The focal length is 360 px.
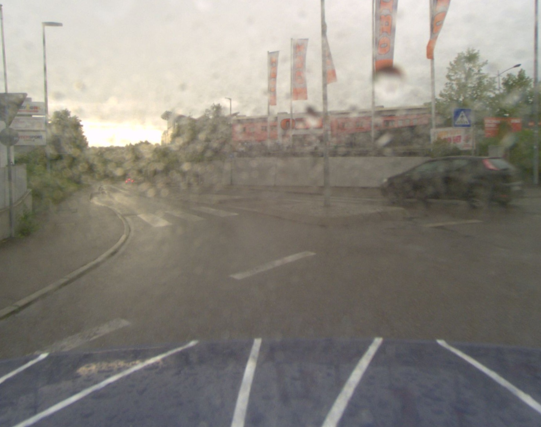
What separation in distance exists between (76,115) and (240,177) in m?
48.0

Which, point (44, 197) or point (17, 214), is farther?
point (44, 197)

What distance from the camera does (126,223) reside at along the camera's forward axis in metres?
11.8

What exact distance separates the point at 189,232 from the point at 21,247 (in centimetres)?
358

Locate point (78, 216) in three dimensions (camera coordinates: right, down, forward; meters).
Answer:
(-7.58, 0.09, 13.89)

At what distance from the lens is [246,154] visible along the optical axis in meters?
32.8

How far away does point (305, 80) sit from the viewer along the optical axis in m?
24.7

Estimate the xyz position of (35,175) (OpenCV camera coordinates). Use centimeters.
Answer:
(-1032, -168, 1515)

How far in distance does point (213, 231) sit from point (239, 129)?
66.5 m

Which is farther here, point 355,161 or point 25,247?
point 355,161

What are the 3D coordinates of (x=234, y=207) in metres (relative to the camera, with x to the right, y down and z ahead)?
(-1.43, -0.28, 13.79)

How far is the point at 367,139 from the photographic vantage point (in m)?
19.8

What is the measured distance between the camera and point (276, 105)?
27569mm

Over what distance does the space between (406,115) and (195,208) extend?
56791 mm

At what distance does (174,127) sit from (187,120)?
519 inches

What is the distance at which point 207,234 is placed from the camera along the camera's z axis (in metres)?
8.54

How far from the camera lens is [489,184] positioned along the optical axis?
9.43 m

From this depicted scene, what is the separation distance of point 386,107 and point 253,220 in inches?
2992

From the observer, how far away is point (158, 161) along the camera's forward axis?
75.7 m

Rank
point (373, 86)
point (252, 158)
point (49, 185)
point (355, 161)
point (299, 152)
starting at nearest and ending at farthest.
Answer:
point (49, 185) < point (373, 86) < point (355, 161) < point (299, 152) < point (252, 158)

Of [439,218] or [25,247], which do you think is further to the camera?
[439,218]

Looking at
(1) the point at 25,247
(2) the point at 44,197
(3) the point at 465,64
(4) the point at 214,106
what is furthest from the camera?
(4) the point at 214,106

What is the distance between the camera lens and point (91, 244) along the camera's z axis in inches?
318
